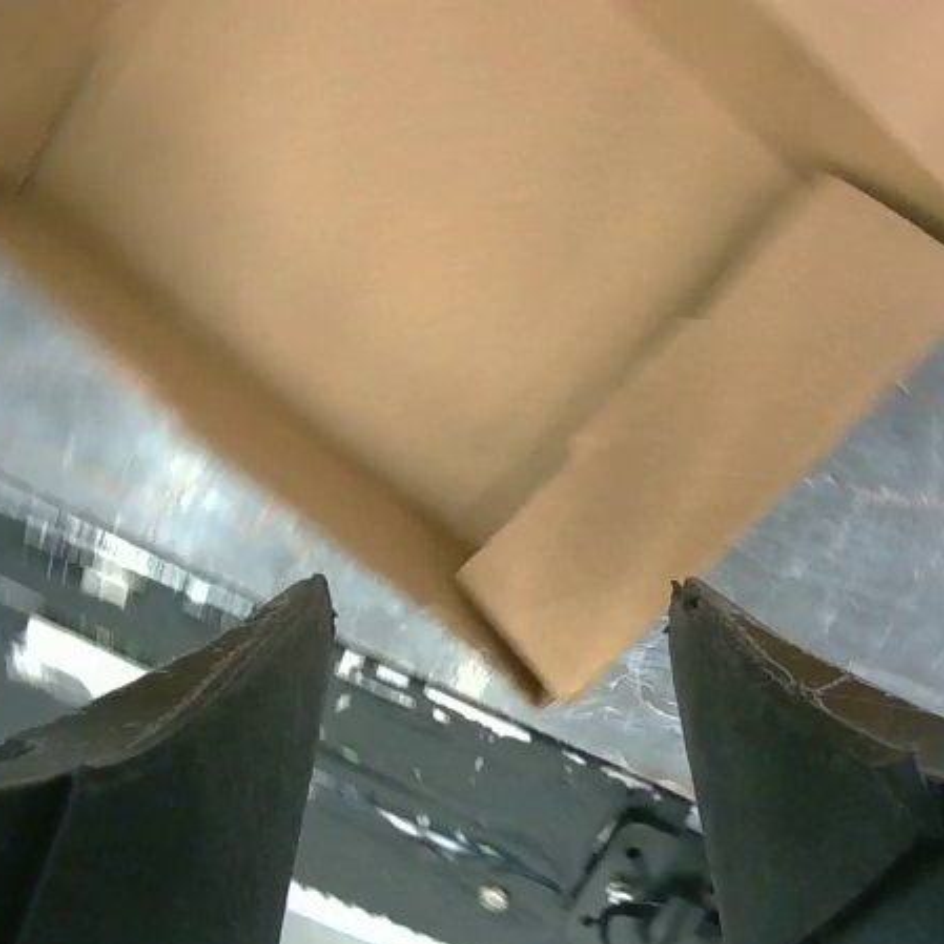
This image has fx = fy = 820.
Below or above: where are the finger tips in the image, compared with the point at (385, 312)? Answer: In the image, the finger tips are below the point at (385, 312).
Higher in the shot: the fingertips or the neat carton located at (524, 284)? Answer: In the shot, the neat carton located at (524, 284) appears higher than the fingertips.
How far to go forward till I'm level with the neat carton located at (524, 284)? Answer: About 0.159 metres along the axis.
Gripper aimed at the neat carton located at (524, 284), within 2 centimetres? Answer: no
